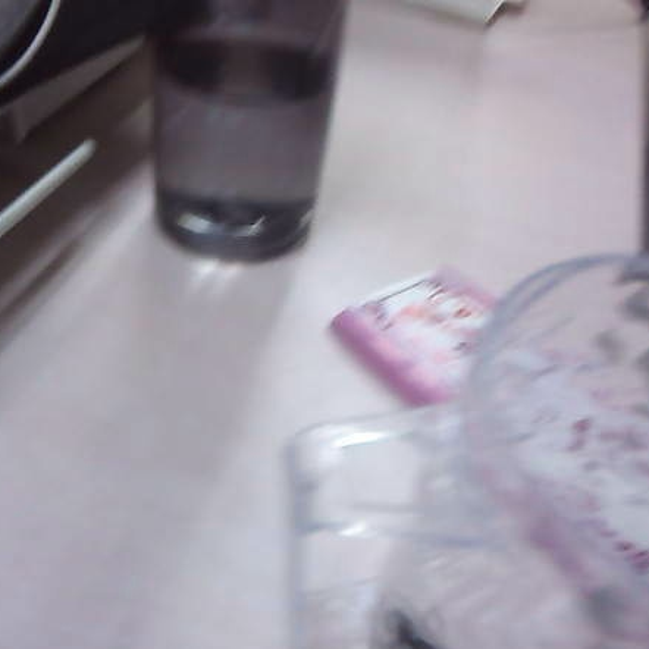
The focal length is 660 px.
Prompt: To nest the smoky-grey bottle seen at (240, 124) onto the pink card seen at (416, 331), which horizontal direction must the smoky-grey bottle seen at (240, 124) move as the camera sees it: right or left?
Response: right

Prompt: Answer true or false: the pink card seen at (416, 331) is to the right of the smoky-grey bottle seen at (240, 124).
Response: true

